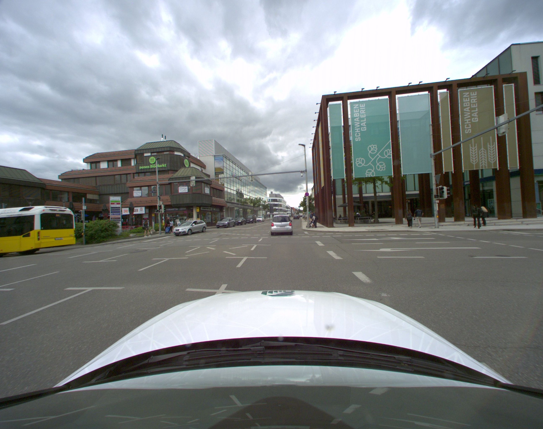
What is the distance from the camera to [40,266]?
329 inches

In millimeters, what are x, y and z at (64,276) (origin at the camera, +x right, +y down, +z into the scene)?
(-6194, 1839, 5968)

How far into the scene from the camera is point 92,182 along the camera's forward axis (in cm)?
3873

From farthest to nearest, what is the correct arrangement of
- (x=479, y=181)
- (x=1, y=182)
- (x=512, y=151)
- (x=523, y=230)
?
(x=1, y=182) > (x=479, y=181) > (x=512, y=151) > (x=523, y=230)

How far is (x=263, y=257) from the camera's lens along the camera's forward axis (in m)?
7.39

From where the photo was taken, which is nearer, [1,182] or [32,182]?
[1,182]

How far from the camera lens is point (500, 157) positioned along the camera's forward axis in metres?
18.1

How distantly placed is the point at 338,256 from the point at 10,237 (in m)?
21.1

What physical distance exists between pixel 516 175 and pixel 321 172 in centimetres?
1883

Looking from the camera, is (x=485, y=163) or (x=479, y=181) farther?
(x=479, y=181)

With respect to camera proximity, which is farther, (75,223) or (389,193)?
(389,193)

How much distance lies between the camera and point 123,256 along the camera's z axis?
910 cm

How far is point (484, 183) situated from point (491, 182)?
0.84 meters

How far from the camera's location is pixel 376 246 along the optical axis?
8.85 metres

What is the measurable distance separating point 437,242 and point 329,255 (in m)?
6.10

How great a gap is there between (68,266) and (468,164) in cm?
2811

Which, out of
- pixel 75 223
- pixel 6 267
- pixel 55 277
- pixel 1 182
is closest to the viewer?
pixel 55 277

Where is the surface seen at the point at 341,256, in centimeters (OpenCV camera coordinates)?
(232, 150, 706)

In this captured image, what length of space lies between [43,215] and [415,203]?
48.3 metres

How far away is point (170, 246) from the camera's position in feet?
39.4

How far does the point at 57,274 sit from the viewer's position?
6.31 meters

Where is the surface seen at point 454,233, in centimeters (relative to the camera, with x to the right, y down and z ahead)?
(1117, 125, 1270)

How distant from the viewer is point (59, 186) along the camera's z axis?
3224cm
